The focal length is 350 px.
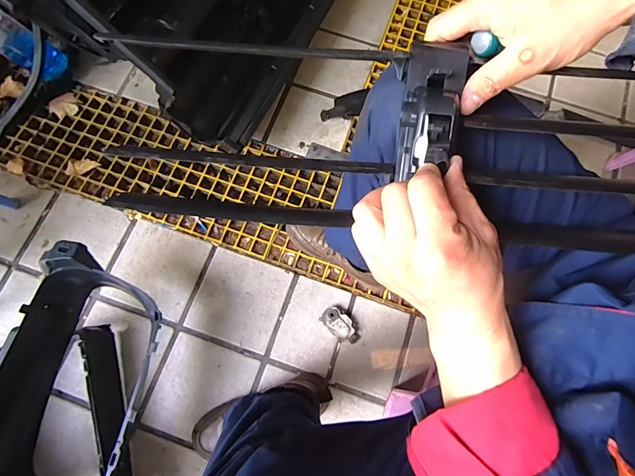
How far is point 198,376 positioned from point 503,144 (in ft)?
2.43

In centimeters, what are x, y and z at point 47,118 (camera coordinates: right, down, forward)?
(-73.0, -32.3, 95.3)

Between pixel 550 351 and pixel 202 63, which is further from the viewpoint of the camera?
pixel 202 63

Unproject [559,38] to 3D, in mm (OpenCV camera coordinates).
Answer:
(179, -148, 261)

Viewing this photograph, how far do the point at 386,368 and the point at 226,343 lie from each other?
371 millimetres

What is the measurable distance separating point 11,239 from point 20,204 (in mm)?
90

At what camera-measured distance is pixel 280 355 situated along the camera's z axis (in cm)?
80.4

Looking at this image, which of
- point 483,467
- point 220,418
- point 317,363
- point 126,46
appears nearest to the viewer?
point 483,467

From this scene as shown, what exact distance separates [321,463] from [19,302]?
824mm

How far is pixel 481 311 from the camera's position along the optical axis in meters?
0.26

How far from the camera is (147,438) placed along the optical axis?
0.74 m

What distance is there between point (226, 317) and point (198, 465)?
1.005 ft

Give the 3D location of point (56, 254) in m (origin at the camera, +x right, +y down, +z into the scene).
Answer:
(-0.458, 0.028, 0.618)

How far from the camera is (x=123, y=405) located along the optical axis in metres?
0.74

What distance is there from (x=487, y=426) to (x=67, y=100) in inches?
46.94

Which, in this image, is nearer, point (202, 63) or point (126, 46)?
point (126, 46)

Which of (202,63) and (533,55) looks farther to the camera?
(202,63)

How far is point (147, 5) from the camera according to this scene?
34.37 inches

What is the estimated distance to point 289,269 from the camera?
861 mm

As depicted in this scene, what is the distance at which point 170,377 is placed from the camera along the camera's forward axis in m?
0.78

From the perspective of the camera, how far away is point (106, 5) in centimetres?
83.2

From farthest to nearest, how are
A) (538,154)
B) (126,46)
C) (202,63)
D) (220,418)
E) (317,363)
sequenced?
1. (202,63)
2. (317,363)
3. (220,418)
4. (126,46)
5. (538,154)

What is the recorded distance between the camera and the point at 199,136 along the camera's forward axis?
0.80 m
